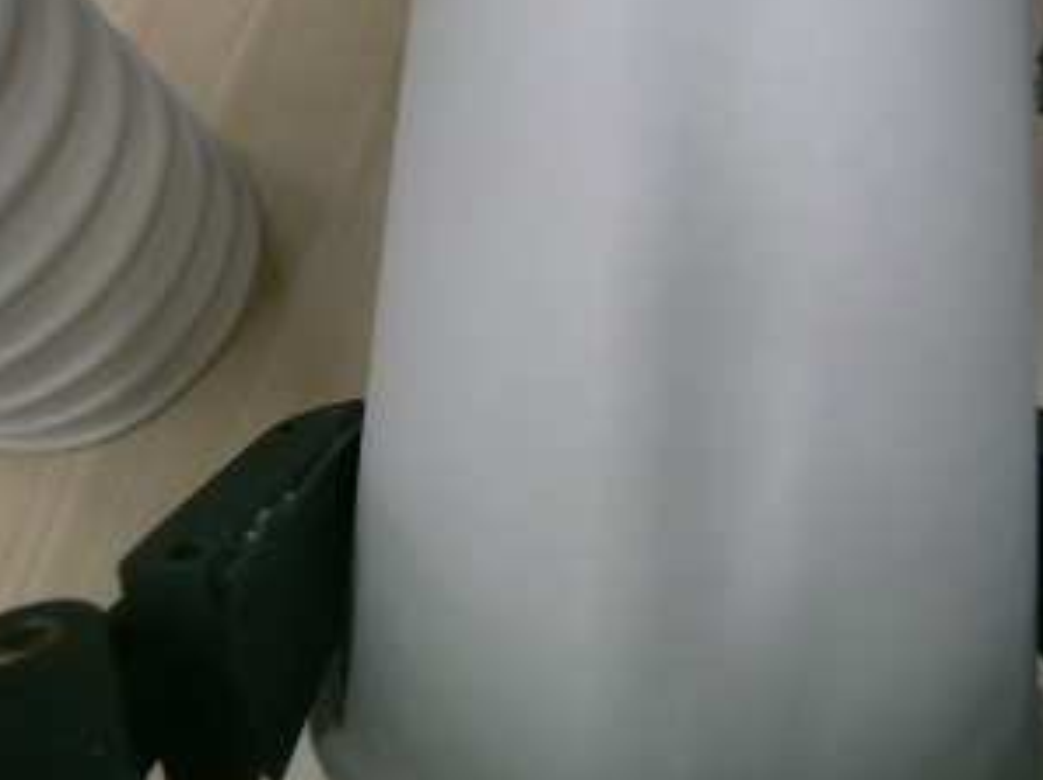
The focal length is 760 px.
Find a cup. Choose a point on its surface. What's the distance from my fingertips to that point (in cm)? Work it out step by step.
Where the fingertips would meet: pixel (663, 442), depth ≈ 11.4 cm
Cup: pixel (698, 376), depth ≈ 5.8 cm
Ahead = object depth − fingertip depth = 5.8 − 11.4 = -5.6 cm
Right of the fingertips ≈ -0.2 cm
Down from the fingertips ≈ -0.9 cm
Straight-line distance = √(ahead² + right² + down²) = √((-5.6)² + (-0.2)² + (-0.9)²) = 5.7 cm
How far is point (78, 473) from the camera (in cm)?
16.6
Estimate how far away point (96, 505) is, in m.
0.164
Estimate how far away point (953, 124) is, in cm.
6.1
